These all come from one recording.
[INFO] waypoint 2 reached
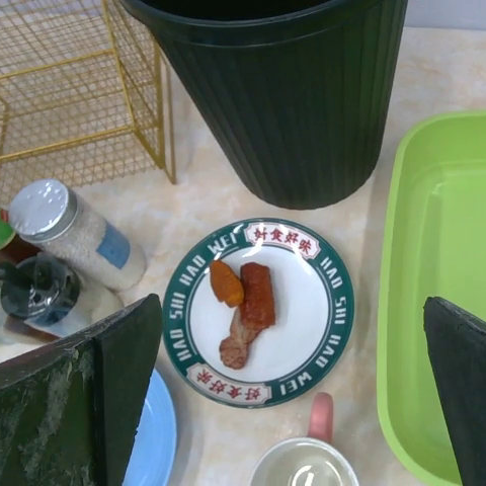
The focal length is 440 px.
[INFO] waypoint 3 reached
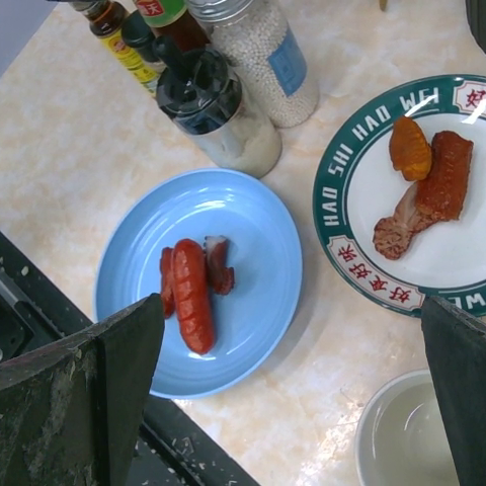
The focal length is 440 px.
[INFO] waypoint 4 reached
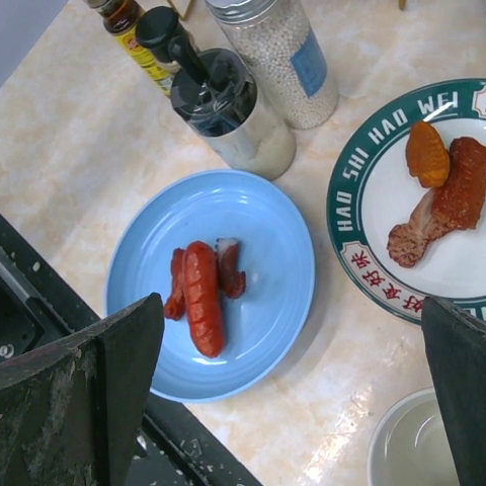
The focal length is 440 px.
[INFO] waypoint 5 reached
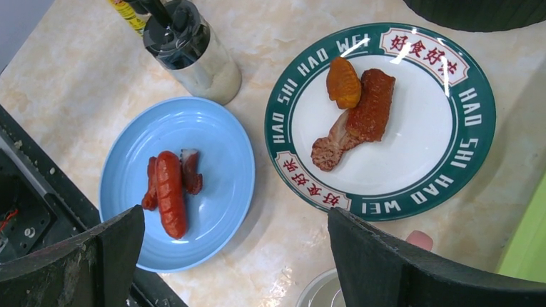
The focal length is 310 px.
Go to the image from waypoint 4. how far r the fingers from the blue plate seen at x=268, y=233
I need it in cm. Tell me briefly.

I'd put it at 23.6 cm.

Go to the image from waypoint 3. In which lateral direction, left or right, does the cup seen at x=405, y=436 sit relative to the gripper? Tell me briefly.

Right, judging by the image.

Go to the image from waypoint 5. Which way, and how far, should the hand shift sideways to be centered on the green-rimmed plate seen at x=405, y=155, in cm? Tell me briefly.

About 15.3 cm right.

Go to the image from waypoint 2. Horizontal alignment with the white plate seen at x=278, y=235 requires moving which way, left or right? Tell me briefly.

Left.

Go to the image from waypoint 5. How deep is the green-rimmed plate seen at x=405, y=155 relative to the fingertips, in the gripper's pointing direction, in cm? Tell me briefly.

Around 11.4 cm forward.

